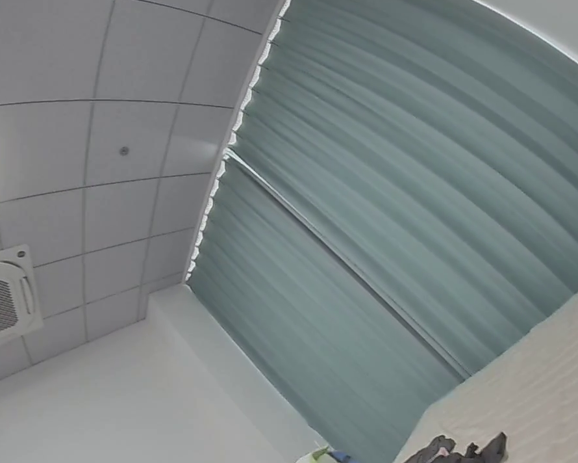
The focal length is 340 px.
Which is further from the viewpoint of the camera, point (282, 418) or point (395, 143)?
point (282, 418)

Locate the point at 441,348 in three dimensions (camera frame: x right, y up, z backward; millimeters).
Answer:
(960, -702, -1886)

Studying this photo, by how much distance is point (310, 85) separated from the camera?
7.442ft

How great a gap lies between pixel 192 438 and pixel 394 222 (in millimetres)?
2520

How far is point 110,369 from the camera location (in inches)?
112.79

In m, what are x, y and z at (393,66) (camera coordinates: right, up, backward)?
(0.593, 0.987, -1.885)

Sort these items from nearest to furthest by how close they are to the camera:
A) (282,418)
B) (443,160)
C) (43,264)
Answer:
(443,160), (43,264), (282,418)

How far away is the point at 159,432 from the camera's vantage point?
2.55 meters

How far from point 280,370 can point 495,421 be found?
2262 mm

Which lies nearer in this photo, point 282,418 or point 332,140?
point 332,140

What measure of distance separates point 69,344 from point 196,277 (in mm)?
1463

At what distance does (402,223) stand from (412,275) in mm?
328

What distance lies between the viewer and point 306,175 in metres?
2.39

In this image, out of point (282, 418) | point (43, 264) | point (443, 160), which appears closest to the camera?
point (443, 160)

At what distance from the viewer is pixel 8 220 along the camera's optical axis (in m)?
1.79

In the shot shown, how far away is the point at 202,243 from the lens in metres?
3.32

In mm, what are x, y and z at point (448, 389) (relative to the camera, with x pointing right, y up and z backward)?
(1069, -1016, -1914)

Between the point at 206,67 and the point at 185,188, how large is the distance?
3.330 ft

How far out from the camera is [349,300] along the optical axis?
2324 mm

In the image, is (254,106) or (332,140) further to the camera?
(254,106)

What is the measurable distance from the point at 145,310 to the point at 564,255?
3691 mm

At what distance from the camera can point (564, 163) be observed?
139.1 cm

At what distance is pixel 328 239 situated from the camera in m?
2.34
